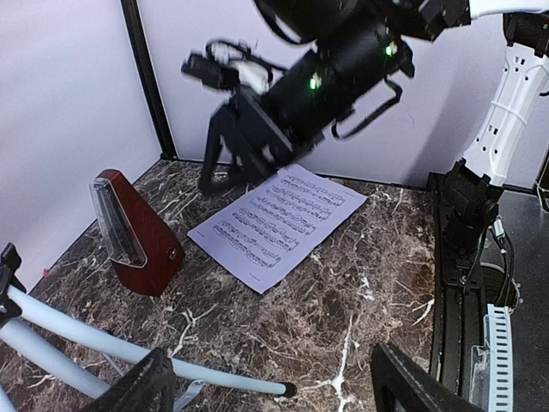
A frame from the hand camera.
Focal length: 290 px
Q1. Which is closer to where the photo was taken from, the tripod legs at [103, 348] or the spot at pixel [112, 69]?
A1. Should be the tripod legs at [103, 348].

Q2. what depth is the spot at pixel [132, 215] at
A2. That's 38.5 centimetres.

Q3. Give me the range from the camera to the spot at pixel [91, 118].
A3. 59.0 centimetres from the camera.

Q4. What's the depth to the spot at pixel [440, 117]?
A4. Its depth is about 52.0 centimetres.

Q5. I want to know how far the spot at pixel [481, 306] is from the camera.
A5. Looks like 33.5 centimetres.

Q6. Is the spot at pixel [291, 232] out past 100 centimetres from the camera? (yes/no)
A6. No.

